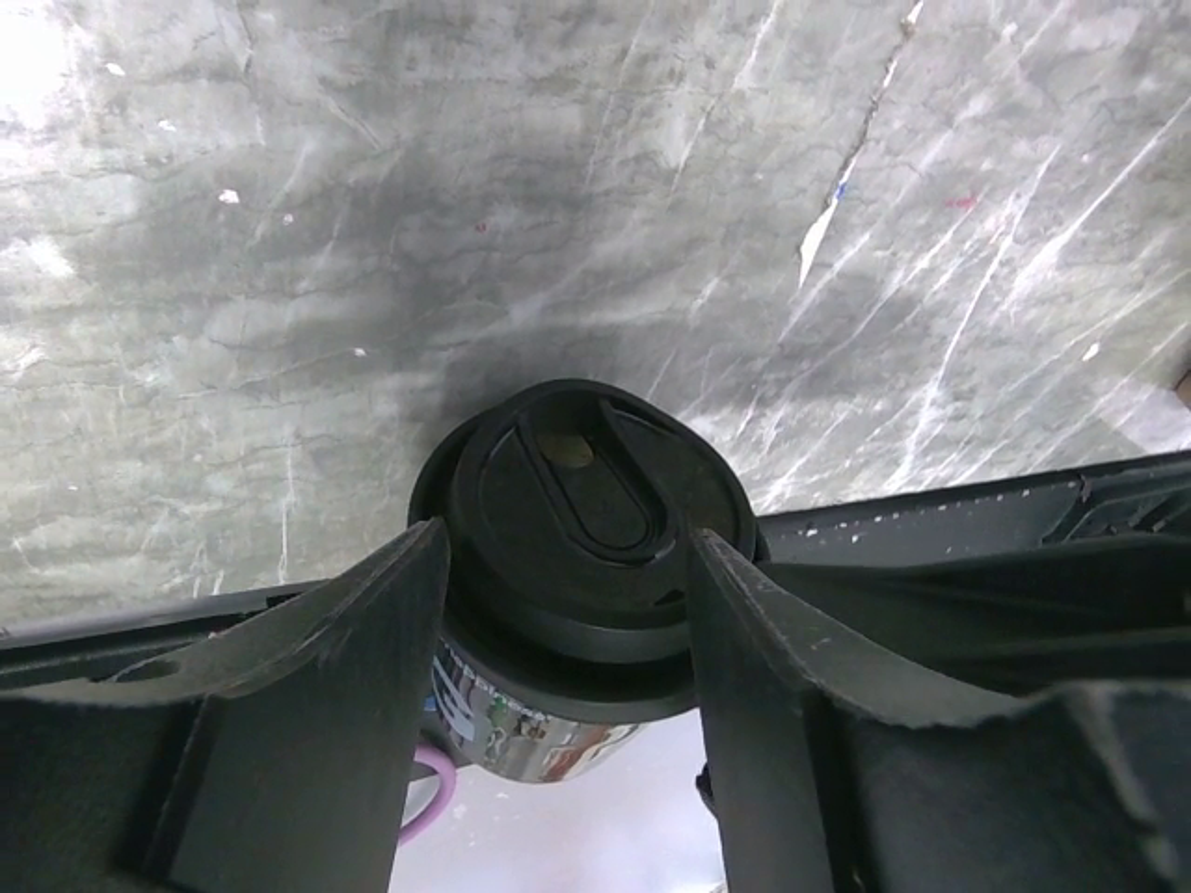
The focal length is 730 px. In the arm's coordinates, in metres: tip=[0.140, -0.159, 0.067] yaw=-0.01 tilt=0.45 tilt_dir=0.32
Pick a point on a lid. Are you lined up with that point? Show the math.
Lid: at (581, 488)
Where the gripper would land: (499, 420)
Offset right in the image: about 0.013 m
Offset up in the image: about -0.013 m
Image right, in the arm's axes = (cos(yaw), sin(yaw)) = (cos(-0.01), sin(-0.01)) = (1.000, -0.010)
Image up, in the arm's axes = (-sin(yaw), cos(yaw)) = (0.010, 1.000)
Move = offset right * image right + offset up * image up = 0.013 * (1.000, -0.010) + (-0.013) * (0.010, 1.000) = (0.013, -0.013) m
Target = tip + move = (0.140, -0.159) + (0.013, -0.013) = (0.153, -0.172) m
Length of the move = sqrt(0.013^2 + (-0.013)^2) = 0.018 m
Lined up (within 0.02 m)? 0.018 < 0.02, so yes
